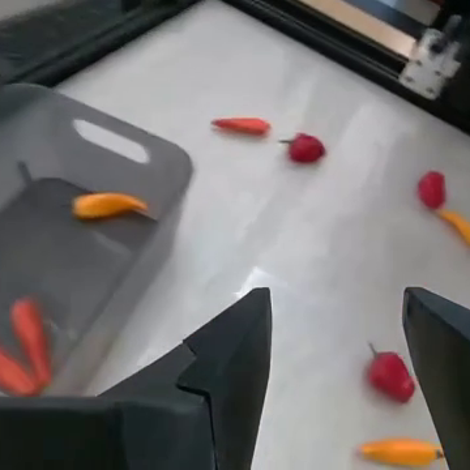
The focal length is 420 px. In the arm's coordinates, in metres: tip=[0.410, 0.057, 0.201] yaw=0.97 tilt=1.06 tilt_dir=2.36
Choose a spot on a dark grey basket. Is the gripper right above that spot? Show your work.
Dark grey basket: at (47, 248)
Going straight down, the gripper lands at: (216, 467)
Error right in the image ≈ -0.140 m
Error up in the image ≈ 0.132 m
Image right, in the arm's axes = (cos(yaw), sin(yaw)) = (cos(0.97), sin(0.97)) = (0.565, 0.825)
Image up, in the arm's axes = (-sin(yaw), cos(yaw)) = (-0.825, 0.565)
Move = error right × image right + error up × image up = -0.140 × (0.565, 0.825) + 0.132 × (-0.825, 0.565) = (-0.188, -0.041) m
Target = tip + move = (0.410, 0.057) + (-0.188, -0.041) = (0.222, 0.016) m
Distance to move = √((-0.188)² + (-0.041)²) = 0.192 m
Lined up (within 0.02 m)? 0.192 ≥ 0.02, so no
